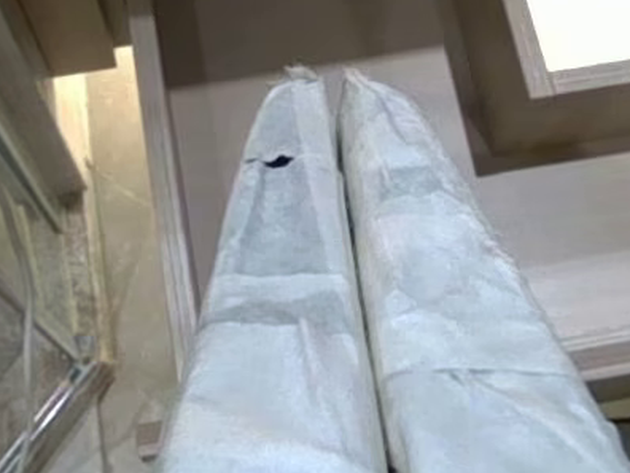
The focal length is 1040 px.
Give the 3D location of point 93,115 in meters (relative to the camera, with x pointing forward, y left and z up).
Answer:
(1.097, 0.251, 0.132)

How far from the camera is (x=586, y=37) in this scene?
2.960 feet

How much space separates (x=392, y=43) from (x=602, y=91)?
19.3cm

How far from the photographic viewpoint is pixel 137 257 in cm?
104.8

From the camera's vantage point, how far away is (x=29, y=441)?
0.96m

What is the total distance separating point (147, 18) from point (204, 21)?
140mm

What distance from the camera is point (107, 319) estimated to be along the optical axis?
3.366 feet

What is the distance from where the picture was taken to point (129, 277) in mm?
1054

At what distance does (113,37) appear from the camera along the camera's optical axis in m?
0.85

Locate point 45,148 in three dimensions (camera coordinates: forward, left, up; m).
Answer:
(0.891, 0.246, 0.078)

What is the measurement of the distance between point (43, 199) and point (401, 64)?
1.175ft

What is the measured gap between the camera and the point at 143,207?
106.5 cm

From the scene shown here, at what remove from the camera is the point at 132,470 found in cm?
100.0

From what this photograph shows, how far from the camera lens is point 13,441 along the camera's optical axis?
965mm

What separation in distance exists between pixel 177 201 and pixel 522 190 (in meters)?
0.29

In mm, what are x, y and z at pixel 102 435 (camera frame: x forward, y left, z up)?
(1004, 216, -196)
